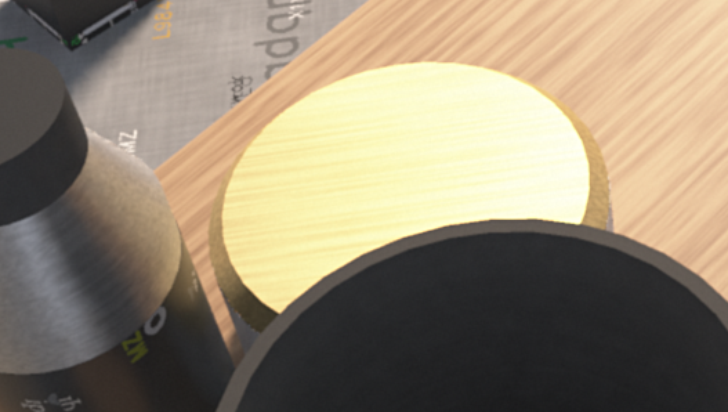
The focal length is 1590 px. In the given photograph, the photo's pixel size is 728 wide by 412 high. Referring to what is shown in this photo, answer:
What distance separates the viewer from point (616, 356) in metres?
0.27

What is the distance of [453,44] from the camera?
1.343 feet

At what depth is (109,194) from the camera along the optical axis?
0.902 ft

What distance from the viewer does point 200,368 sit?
0.995ft

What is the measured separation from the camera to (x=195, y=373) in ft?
0.99

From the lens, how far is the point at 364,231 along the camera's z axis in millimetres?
323

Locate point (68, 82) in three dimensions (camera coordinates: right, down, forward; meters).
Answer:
(-0.161, -0.068, 0.875)

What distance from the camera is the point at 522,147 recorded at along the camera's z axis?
1.087 ft

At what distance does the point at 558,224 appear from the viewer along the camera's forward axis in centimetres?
25.8

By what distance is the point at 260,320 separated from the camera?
31.6 cm
